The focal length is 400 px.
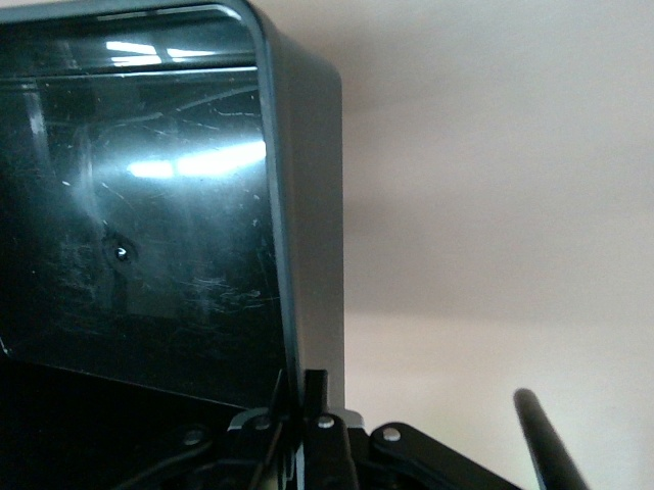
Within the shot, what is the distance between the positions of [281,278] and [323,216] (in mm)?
42

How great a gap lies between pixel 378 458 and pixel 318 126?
0.11 meters

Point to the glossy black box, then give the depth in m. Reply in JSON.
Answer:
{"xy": [312, 205], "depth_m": 0.147}

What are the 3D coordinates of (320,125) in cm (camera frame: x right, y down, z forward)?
(-0.4, -4.7, 15.3)

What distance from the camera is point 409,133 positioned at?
280mm

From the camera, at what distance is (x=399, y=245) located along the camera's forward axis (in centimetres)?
32.9

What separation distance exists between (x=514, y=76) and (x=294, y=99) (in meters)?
0.19

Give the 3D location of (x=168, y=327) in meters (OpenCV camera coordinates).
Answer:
(-0.114, 0.057, 0.278)

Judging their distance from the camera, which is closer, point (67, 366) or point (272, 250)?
point (272, 250)

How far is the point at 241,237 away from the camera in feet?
0.79

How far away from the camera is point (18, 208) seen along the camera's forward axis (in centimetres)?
26.9

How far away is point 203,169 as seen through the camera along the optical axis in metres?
0.23

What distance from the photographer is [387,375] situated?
0.41m

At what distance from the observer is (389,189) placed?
304 mm

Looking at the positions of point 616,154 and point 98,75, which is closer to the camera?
point 98,75

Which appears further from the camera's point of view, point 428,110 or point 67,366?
point 67,366

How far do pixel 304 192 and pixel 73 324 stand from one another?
0.26m

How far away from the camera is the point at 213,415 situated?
0.27 meters
